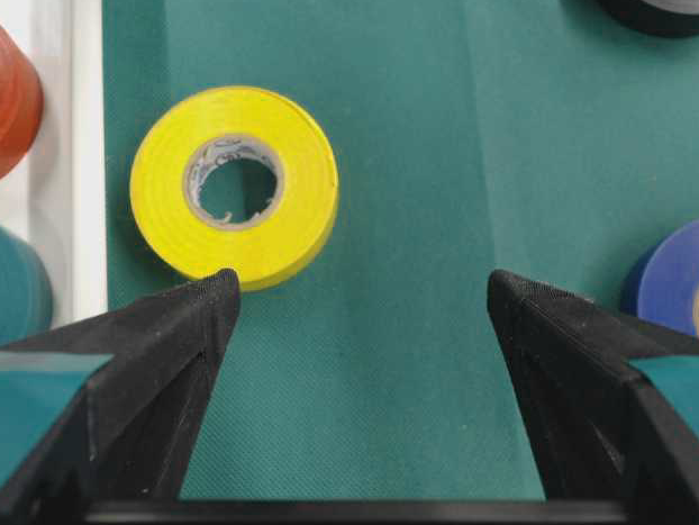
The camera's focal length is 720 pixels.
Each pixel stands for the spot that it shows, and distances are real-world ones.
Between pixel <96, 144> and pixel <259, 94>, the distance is 6.2 cm.
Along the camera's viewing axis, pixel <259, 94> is 26.1 cm out.
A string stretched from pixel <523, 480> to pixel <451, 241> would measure 8.9 cm.
